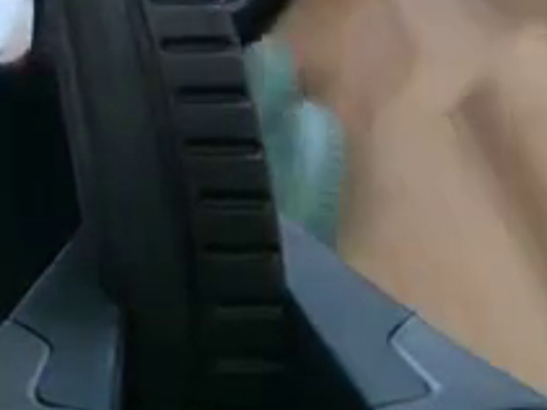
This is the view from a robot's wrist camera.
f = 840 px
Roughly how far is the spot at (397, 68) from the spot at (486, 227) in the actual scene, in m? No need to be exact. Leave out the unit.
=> 0.11
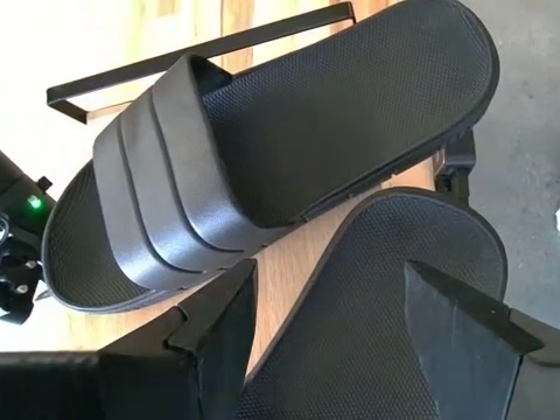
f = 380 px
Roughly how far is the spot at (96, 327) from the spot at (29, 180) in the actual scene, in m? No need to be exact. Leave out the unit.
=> 0.18
